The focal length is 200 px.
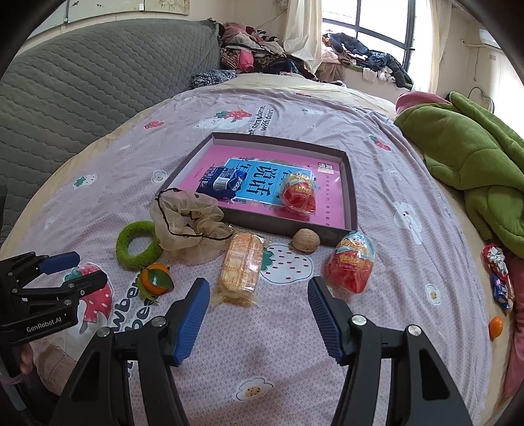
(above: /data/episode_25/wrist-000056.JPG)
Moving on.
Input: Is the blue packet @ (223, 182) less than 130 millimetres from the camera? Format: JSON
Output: {"estimate": false}
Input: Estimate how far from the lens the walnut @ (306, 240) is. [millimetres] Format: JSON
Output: {"estimate_mm": 240}
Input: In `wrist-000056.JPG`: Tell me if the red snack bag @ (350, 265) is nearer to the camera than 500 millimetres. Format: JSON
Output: {"estimate": true}
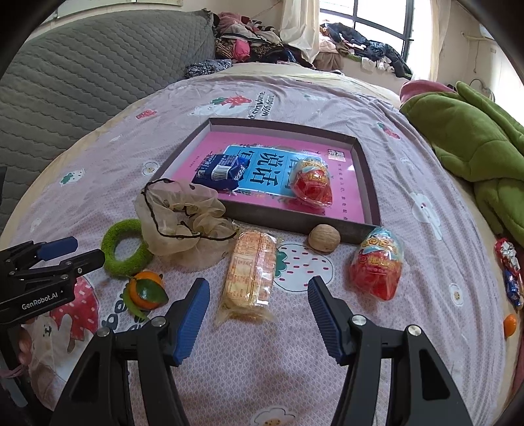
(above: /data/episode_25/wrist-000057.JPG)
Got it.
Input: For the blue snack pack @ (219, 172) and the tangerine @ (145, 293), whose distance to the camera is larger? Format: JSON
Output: {"estimate": "blue snack pack"}
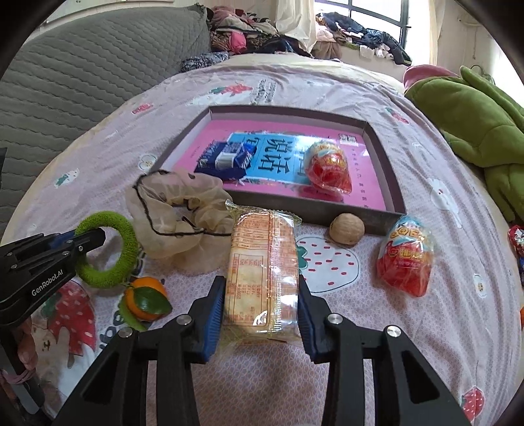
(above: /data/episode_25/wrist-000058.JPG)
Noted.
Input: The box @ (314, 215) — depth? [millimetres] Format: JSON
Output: {"estimate_mm": 188}
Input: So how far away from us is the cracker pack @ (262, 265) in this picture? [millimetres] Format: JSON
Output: {"estimate_mm": 105}
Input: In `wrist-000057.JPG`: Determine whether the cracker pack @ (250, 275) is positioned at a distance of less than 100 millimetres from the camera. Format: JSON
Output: {"estimate": false}
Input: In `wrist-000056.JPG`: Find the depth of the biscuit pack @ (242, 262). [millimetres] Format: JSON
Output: {"estimate_mm": 205}
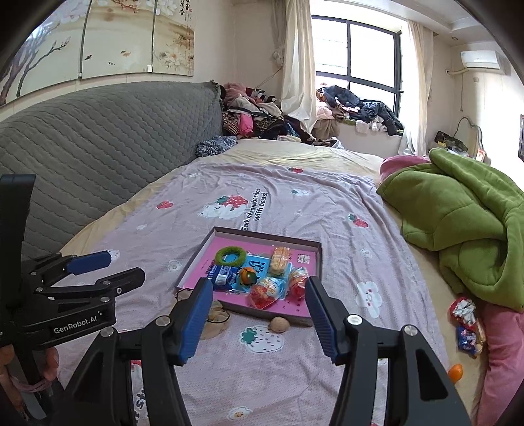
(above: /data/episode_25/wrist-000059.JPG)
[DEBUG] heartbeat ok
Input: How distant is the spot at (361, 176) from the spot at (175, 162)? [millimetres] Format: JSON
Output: {"estimate_mm": 1111}
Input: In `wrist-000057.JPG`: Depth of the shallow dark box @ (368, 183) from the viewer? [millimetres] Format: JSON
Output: {"estimate_mm": 258}
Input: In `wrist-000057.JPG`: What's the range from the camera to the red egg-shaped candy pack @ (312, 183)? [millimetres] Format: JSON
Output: {"estimate_mm": 220}
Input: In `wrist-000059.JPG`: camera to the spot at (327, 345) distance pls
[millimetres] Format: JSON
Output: {"estimate_mm": 71}
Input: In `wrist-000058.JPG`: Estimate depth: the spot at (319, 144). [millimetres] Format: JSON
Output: {"estimate_mm": 202}
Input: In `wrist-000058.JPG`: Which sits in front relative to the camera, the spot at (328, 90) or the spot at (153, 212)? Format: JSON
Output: {"estimate": "spot at (153, 212)"}
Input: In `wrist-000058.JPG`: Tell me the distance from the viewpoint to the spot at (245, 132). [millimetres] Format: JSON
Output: {"estimate_mm": 306}
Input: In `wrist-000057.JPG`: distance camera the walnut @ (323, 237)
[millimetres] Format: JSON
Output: {"estimate_mm": 197}
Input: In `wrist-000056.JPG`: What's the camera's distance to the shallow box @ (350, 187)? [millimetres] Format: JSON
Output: {"estimate_mm": 307}
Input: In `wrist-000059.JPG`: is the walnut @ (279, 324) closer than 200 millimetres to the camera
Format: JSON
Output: {"estimate": false}
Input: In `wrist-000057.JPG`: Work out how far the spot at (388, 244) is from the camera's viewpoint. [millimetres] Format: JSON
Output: {"estimate_mm": 161}
